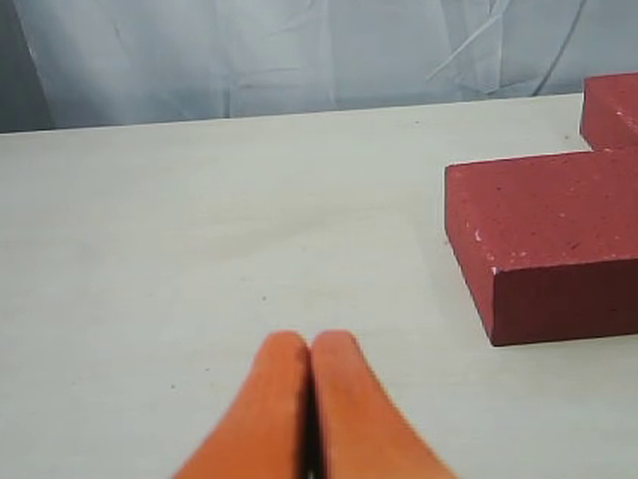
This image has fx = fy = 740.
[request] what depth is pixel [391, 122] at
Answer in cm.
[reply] About 66.2 cm
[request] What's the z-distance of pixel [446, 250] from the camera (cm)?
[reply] About 48.2 cm
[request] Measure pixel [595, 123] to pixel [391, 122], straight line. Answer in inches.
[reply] About 6.9 in
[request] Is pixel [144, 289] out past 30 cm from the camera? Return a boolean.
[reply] True
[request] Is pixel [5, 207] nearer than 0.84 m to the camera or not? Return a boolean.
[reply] True
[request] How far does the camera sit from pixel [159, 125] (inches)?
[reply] About 27.4 in
